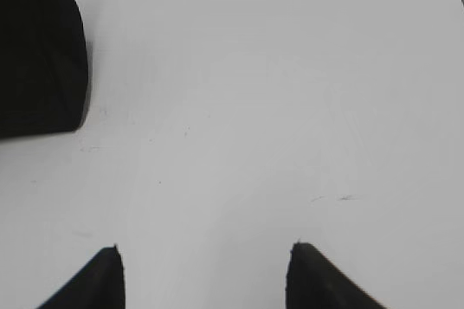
Give me the in-plane correction for aiming the gripper at the black bag located at (21, 70). Answer in cm. Roughly is fine. Digits only. Count left and down as positive. 16, -1
How deep is the black bag located at (21, 70) relative to the fingertips, in the gripper's pointing direction (cm)? Roughly is fine. Digits only. 30
